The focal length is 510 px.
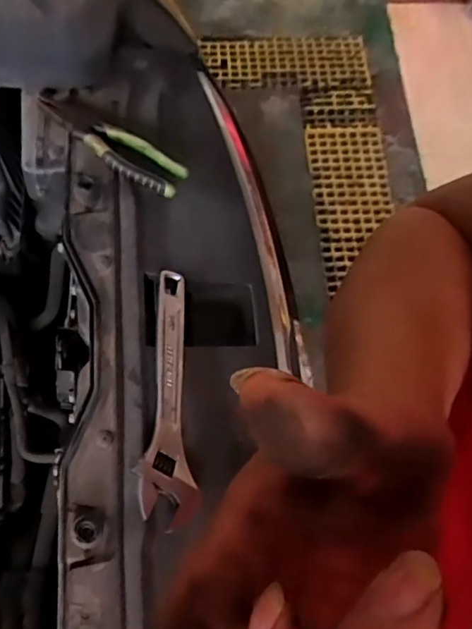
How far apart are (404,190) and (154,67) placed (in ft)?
5.020

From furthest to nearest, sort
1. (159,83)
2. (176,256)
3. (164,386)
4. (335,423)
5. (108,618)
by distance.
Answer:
(159,83)
(176,256)
(164,386)
(108,618)
(335,423)

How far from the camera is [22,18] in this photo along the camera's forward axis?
649 mm

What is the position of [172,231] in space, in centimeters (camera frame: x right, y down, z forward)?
(-8.2, -9.4, 64.1)

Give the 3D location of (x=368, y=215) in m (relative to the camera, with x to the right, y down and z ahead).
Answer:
(0.456, -0.332, 2.072)

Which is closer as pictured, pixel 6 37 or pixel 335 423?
pixel 335 423

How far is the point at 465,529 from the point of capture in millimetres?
298

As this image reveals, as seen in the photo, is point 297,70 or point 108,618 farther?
point 297,70

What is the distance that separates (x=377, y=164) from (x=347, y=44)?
0.737 meters

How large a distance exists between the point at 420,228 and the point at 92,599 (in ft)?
1.301

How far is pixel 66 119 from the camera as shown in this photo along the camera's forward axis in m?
0.658

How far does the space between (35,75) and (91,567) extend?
596mm

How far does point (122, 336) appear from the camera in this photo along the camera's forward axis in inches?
21.93

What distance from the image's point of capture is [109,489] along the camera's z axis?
0.471 metres

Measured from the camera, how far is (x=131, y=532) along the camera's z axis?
1.508ft

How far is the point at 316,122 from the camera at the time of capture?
230.5cm

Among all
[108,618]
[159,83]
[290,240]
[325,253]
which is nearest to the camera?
[108,618]

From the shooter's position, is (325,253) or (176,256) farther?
(325,253)

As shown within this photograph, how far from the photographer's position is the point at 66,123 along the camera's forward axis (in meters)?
0.657

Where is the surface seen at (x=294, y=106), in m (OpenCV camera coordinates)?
(0.205, -0.810, 2.357)

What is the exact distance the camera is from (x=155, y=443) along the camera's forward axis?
1.603 ft

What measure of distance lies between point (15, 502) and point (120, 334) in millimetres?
338

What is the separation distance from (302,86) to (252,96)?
0.253 m
